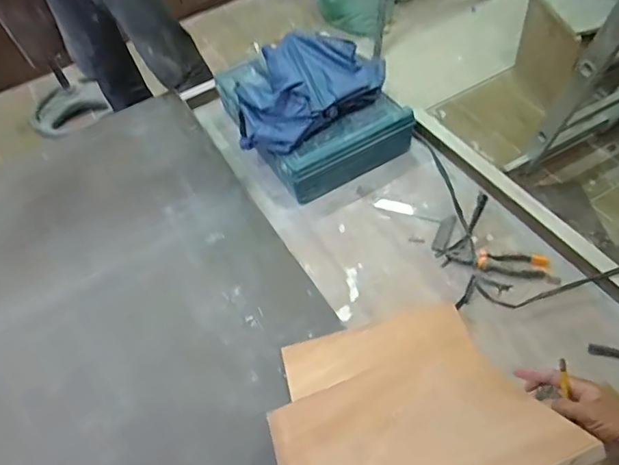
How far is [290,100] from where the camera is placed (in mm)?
1114

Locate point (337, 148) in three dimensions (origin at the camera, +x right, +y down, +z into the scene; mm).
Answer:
(66, -195, 1167)

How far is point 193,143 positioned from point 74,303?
0.502 metres

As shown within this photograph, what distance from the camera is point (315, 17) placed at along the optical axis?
2.430 m

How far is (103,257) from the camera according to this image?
1114 mm

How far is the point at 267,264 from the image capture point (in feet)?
3.617

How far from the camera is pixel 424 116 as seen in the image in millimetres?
1242

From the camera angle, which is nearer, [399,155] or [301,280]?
[301,280]

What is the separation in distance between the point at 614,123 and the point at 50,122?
2.207 m

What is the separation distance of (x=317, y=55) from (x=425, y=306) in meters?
0.620

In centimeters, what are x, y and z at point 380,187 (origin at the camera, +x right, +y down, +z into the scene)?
(17.1, -10.8, 119.8)

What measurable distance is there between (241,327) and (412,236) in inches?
16.37

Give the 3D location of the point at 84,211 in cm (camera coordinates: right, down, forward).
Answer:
(-52.3, -4.8, 116.3)

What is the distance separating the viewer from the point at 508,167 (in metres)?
1.548

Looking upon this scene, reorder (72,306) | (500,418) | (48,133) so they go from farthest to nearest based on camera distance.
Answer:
(48,133), (72,306), (500,418)

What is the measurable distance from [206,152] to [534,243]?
826 millimetres

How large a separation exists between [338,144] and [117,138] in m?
0.597

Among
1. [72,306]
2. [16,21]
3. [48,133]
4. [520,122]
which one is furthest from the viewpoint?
[48,133]

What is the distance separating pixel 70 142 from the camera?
135.4cm

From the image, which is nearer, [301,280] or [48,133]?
[301,280]

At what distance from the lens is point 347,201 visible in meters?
1.189

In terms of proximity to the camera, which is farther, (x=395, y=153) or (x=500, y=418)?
(x=395, y=153)

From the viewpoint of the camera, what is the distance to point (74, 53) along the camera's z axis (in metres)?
1.504
